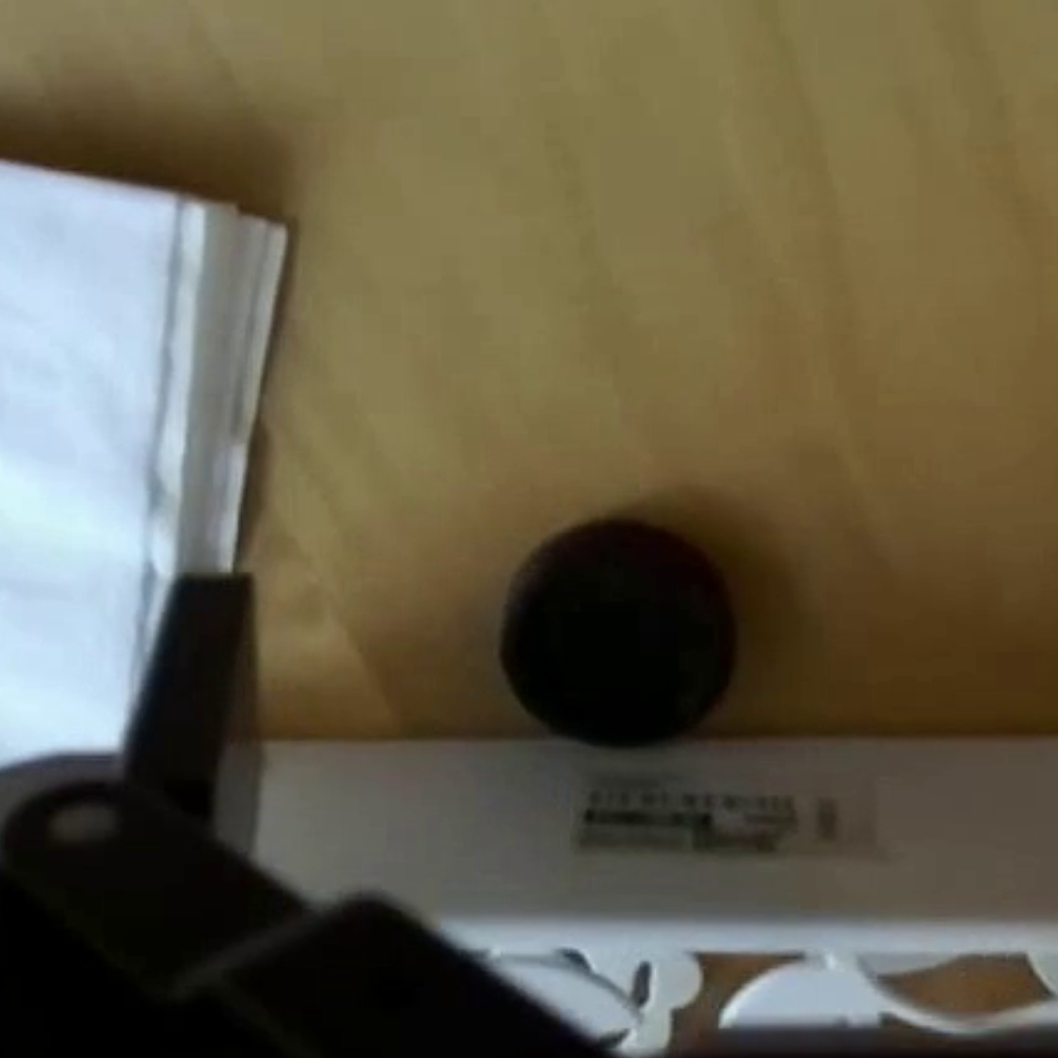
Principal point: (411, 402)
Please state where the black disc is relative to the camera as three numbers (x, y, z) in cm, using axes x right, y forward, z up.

[2.7, 23.5, -3.0]

